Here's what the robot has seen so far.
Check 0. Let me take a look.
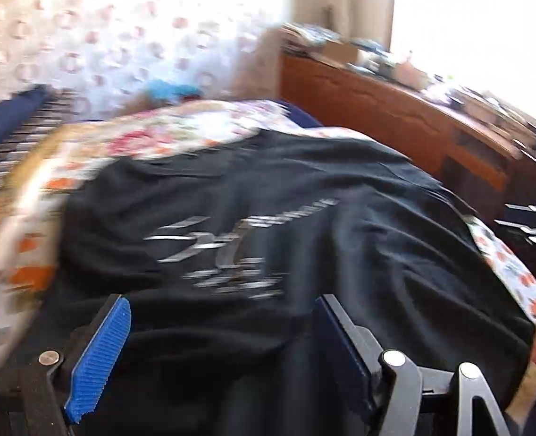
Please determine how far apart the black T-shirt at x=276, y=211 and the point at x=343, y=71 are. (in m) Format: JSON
{"value_m": 1.63}
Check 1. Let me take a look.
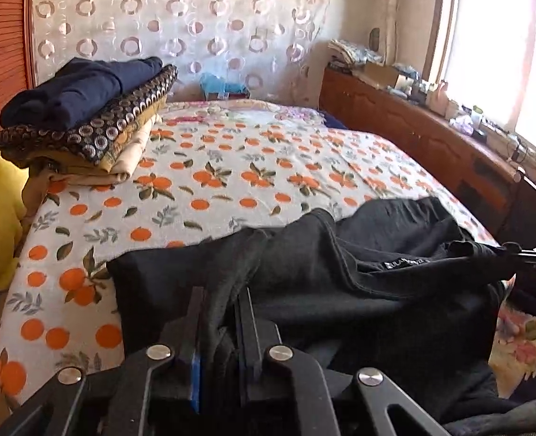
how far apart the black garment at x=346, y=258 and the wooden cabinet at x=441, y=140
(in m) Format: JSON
{"value_m": 1.56}
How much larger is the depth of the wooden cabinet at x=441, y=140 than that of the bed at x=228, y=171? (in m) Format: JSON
{"value_m": 0.98}
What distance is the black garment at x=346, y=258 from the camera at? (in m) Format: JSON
{"value_m": 0.19}
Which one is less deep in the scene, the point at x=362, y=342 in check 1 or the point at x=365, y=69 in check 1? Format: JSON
{"value": "point at x=362, y=342 in check 1"}
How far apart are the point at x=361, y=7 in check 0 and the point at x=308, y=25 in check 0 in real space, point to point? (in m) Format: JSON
{"value_m": 0.44}
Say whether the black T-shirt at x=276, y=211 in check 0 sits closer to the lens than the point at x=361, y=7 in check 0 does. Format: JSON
{"value": true}
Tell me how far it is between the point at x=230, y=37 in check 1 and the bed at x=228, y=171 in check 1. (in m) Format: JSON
{"value_m": 1.90}
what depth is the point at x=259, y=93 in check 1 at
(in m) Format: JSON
{"value_m": 2.11}
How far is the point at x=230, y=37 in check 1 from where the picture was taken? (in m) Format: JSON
{"value_m": 1.81}
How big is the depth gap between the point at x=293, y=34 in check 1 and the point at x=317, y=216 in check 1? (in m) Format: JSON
{"value_m": 1.70}
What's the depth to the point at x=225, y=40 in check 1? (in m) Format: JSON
{"value_m": 1.81}
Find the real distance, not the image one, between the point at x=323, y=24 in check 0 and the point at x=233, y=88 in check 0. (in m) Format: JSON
{"value_m": 0.97}
